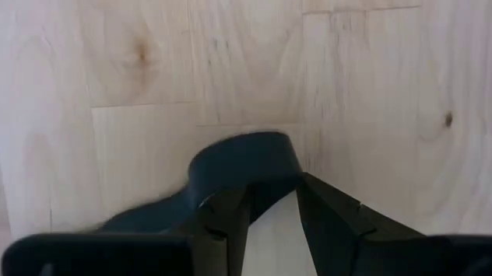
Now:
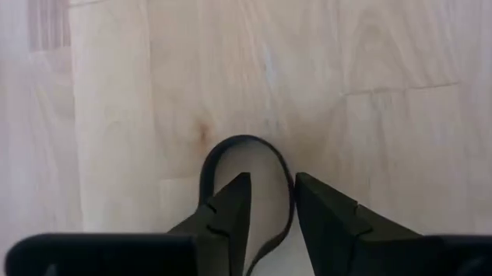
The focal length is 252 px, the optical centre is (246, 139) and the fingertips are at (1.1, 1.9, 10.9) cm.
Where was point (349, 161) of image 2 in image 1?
[302, 86]
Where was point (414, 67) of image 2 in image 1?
out of view
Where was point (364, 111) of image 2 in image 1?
[322, 34]
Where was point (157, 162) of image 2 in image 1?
[89, 87]
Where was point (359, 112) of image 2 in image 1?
[316, 34]
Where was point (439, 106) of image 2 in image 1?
[398, 32]
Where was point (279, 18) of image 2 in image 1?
out of view
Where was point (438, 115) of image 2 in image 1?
[396, 41]
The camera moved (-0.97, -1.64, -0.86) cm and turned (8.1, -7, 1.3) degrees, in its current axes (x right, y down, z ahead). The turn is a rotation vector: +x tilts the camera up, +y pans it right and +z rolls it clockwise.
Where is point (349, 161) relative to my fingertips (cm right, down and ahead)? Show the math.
Match in image 1: (302, 86)
Lens distortion: small
With the camera's turn undone = (302, 86) rotated by (-8.1, 7, -1.3) degrees = (333, 120)
Shift in y = 120 - 161 = -41 px
Pixels from centre = 120 - 139 = -19 px
Depth = (focal length * move down - pixels from centre * move ahead) / shift = (252 * (-1.64) - (-19) * (-0.86)) / (-41) = (-413.28 - 16.34) / (-41) = -429.62 / (-41) = 10.5 cm
Right of the camera = (x - centre x) * depth / focal length = (349 - 246) * 10.5 / 252 = 4.3 cm
Down from the camera = (y - centre y) * depth / focal length = (161 - 139) * 10.5 / 252 = 0.9 cm
From the fingertips = (right, down, depth) - fingertips = (4.3, 0.9, 10.5) - (1.1, 1.9, 10.9) = (3.2, -1.0, -0.4) cm
Would the fingertips close on that exact spot? maybe
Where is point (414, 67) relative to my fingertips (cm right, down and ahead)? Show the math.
Match in image 1: out of view, so can't triangulate
Estimated depth ~ 10.5 cm
Right of the camera = (x - centre x) * depth / focal length = (414 - 246) * 10.5 / 252 = 7.0 cm
Down from the camera = (y - centre y) * depth / focal length = (67 - 139) * 10.5 / 252 = -3.0 cm
From the fingertips = (right, down, depth) - fingertips = (7.0, -3.0, 10.5) - (1.1, 1.9, 10.9) = (5.9, -4.9, -0.4) cm
Would the fingertips close on that exact spot? no
